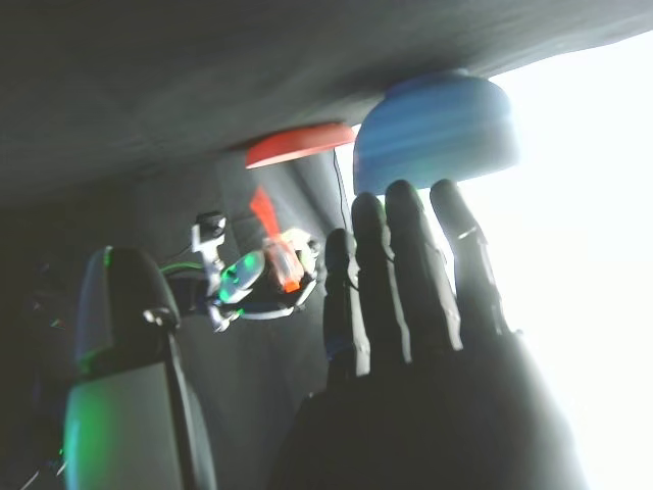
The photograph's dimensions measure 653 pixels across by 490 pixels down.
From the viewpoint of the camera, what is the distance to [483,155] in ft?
0.654

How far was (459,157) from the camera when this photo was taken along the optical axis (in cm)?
20.0

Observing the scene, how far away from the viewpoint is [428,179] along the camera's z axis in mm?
207

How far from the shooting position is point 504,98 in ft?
0.694
